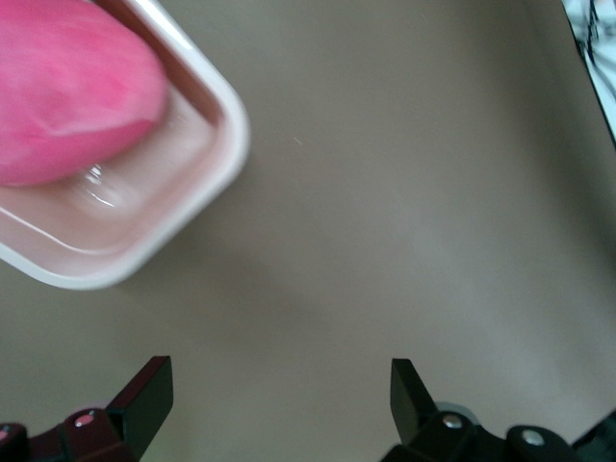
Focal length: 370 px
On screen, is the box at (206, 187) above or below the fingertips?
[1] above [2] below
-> [1]
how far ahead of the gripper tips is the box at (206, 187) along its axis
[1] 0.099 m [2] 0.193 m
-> [2]
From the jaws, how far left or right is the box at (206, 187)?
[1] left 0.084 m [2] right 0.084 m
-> [1]
